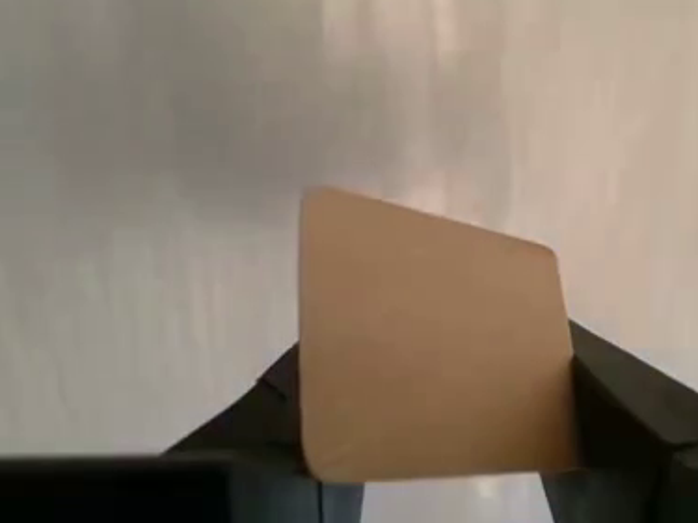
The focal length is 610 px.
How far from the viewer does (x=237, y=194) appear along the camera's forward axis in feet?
0.458

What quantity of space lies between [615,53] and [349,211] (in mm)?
93

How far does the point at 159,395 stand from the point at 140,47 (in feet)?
0.273

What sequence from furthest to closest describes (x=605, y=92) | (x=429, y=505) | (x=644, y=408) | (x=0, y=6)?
(x=429, y=505) → (x=605, y=92) → (x=0, y=6) → (x=644, y=408)

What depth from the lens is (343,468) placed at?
0.211 ft

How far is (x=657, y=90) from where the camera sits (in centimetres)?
14.2

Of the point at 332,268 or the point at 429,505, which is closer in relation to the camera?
the point at 332,268

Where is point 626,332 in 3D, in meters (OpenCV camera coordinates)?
(0.084, 0.021, 0.177)

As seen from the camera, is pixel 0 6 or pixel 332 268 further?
pixel 0 6

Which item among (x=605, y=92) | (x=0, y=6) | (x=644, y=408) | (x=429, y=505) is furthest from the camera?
(x=429, y=505)

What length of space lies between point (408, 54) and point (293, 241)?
0.050 metres

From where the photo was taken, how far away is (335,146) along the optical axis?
0.138 meters

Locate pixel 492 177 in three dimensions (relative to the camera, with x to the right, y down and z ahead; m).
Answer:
(0.036, -0.021, 0.147)

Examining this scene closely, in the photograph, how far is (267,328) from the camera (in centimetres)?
15.0

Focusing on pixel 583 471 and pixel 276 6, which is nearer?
pixel 583 471

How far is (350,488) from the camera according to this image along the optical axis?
81 mm

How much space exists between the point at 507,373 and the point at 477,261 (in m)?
0.016

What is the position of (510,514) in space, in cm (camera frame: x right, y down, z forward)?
(5.6, 8.8, 20.8)

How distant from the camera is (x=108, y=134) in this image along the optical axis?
130 mm

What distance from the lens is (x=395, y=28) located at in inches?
5.01

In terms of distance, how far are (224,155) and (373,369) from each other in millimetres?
78

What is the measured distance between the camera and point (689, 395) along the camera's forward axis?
0.069 metres
